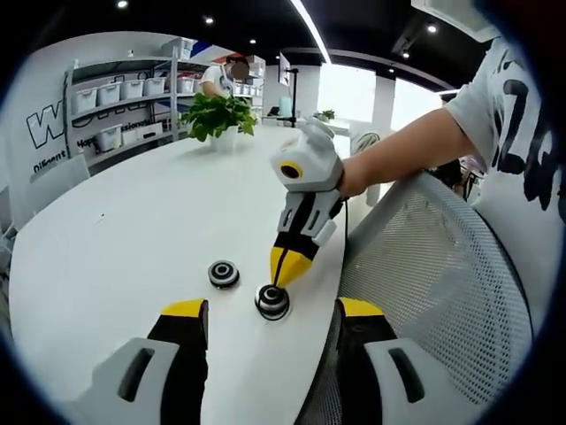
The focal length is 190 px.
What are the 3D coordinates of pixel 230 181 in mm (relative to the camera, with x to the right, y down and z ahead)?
(-145, -101, 547)

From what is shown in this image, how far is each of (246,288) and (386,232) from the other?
240mm

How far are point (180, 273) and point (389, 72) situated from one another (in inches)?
242.60

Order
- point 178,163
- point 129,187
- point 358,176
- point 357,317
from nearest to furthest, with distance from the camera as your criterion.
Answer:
point 357,317, point 358,176, point 129,187, point 178,163

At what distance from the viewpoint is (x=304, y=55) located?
3876 millimetres

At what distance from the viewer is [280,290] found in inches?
8.92

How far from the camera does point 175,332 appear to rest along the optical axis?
0.063 m

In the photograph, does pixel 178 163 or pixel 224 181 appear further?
pixel 178 163

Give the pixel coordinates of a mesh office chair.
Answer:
(424, 265)

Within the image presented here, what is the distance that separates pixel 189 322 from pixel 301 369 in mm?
158

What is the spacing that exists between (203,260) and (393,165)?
0.334 m

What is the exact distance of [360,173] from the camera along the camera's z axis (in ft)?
0.794

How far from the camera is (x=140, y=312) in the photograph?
0.180 meters

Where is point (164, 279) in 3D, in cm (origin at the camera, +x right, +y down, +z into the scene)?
(-17.6, 9.8, 23.8)

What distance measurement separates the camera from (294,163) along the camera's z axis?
20.3cm

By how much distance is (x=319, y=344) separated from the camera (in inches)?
7.11

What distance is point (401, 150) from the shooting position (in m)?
0.225
